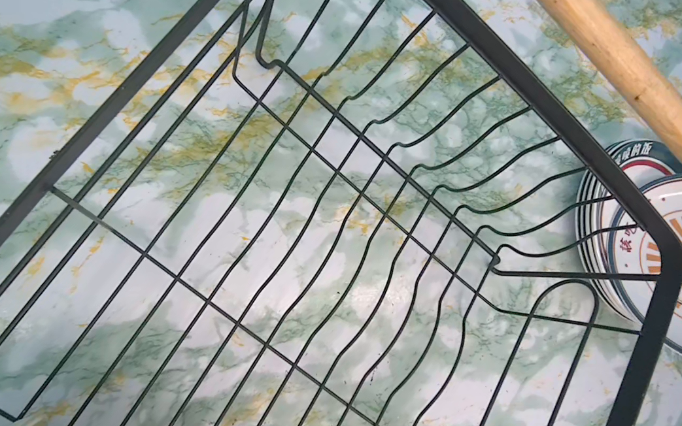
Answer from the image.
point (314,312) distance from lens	34.3 centimetres.
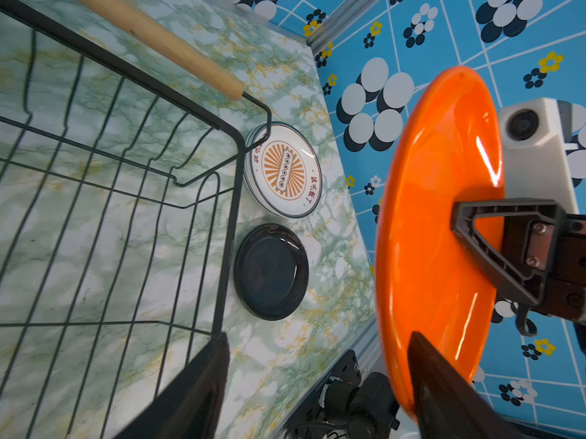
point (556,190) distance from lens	15.9 centimetres.
